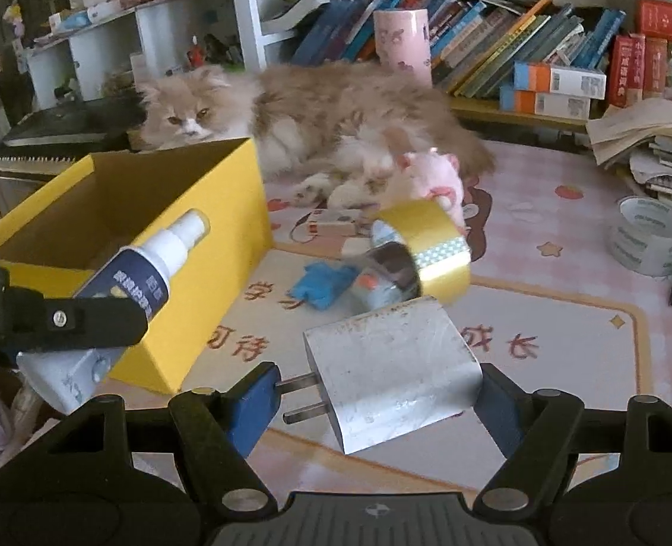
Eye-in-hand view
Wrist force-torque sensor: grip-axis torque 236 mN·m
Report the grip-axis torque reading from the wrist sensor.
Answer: The grip-axis torque reads 236 mN·m.
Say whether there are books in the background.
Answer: Yes, there are.
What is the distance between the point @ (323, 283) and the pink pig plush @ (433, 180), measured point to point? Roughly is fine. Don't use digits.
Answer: One hundred twenty-six millimetres
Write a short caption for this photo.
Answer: Robot gripper at work near a resting cat
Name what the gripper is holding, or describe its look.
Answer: The gripper is holding a silvery-white plug-like block with two metal prongs.
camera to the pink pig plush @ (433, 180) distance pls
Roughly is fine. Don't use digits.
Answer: Three hundred fifty-seven millimetres
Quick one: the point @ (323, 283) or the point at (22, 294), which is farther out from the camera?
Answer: The point @ (323, 283)
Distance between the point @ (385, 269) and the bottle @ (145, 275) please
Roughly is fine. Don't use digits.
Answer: One hundred ninety-five millimetres
